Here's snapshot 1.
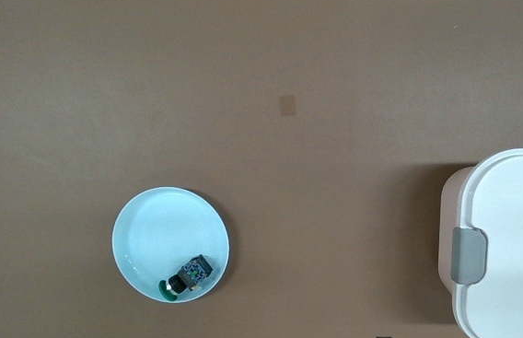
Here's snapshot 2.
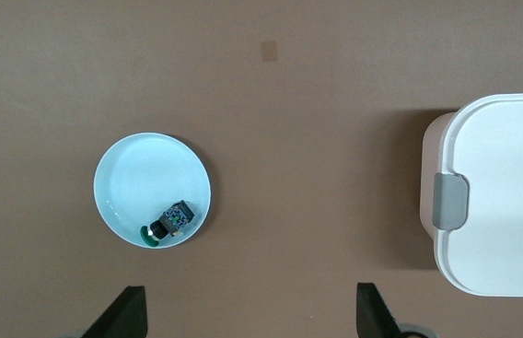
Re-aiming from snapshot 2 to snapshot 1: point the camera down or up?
up
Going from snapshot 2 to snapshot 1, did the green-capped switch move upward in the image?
no
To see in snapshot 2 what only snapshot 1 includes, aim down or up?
up
